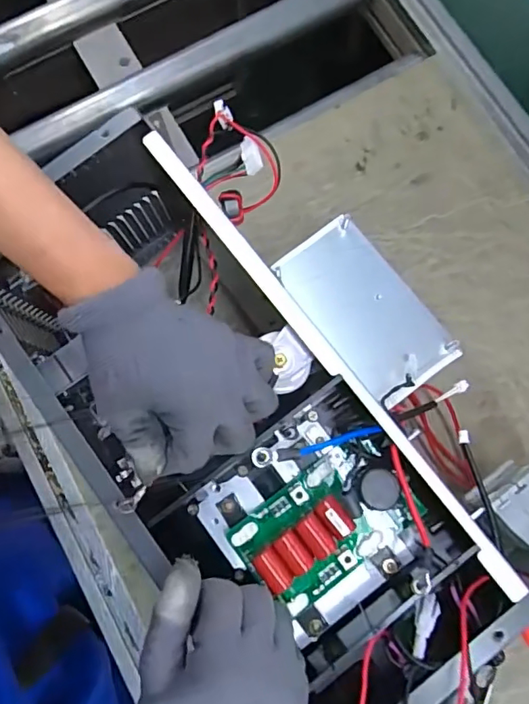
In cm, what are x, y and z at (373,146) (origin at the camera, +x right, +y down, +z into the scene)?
(12.6, -24.0, 60.9)

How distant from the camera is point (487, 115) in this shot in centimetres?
62.0

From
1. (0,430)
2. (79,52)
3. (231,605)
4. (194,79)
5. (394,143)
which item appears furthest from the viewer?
(79,52)

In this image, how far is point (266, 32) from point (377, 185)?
0.272 meters

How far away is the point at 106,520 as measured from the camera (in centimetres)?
54.1

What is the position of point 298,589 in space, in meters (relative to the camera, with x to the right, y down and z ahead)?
(0.023, 0.160, 0.352)

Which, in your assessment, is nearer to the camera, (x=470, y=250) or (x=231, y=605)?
(x=231, y=605)

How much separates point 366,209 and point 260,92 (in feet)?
0.988

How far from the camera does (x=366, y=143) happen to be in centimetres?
60.9

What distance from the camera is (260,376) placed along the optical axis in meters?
0.342

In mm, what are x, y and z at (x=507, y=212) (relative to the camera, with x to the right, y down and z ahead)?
(273, -157, 588)

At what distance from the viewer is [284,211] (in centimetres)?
59.3

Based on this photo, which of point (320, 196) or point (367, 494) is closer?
point (367, 494)

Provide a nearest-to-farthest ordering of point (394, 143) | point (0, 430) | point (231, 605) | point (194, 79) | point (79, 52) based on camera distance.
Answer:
point (231, 605), point (0, 430), point (394, 143), point (194, 79), point (79, 52)

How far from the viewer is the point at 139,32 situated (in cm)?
102.1

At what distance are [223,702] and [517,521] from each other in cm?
25.4

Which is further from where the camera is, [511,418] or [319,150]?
[319,150]

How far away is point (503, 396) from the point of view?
21.76 inches

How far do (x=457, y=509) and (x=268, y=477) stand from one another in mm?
132

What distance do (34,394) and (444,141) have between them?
1.723 ft

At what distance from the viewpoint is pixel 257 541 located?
0.361 metres

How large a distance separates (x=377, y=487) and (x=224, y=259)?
223 mm

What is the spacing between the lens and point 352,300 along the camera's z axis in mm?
440
